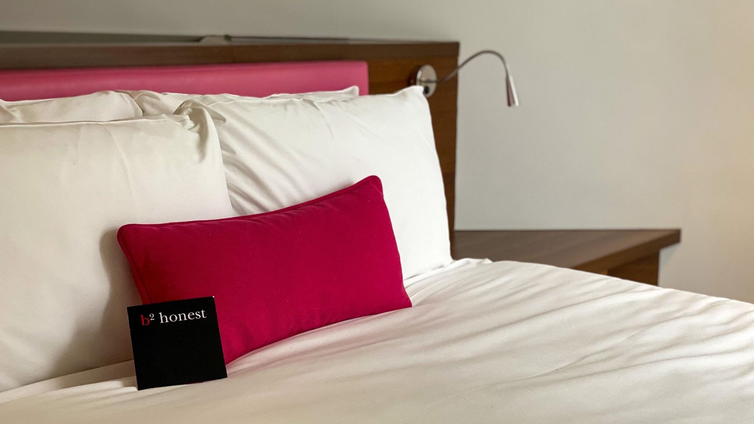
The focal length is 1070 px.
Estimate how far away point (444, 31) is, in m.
2.976
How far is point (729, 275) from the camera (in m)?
2.792
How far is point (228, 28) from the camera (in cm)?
314.2
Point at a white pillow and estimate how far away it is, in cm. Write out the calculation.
Pixel: (336, 159)
Edge pixels: (176, 112), (443, 193)
Size in the image = √((443 − 176)² + (193 − 112)²) = 279 px
Actual size ≈ 49.3 cm
Depth = focal length × actual size / size in the image = 1070 × 49.3 / 279 = 189.1 cm
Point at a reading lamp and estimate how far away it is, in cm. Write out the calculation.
Pixel: (433, 81)
Edge pixels: (416, 75), (513, 79)
Size in the image = √((513 − 416)² + (79 − 75)²) = 97 px
Actual size ≈ 24.6 cm
Depth = focal length × actual size / size in the image = 1070 × 24.6 / 97 = 271.4 cm
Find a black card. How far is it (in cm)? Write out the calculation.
Pixel: (176, 342)
Edge pixels: (131, 342), (222, 344)
Size in the image = √((222 − 131)² + (344 − 342)²) = 91 px
Actual size ≈ 12.8 cm
Depth = focal length × actual size / size in the image = 1070 × 12.8 / 91 = 150.5 cm
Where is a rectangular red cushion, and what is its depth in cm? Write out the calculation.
Pixel: (276, 266)
Edge pixels: (133, 275), (398, 257)
Size in the image = √((398 − 133)² + (275 − 257)²) = 266 px
Actual size ≈ 40.0 cm
Depth = focal length × actual size / size in the image = 1070 × 40.0 / 266 = 160.9 cm
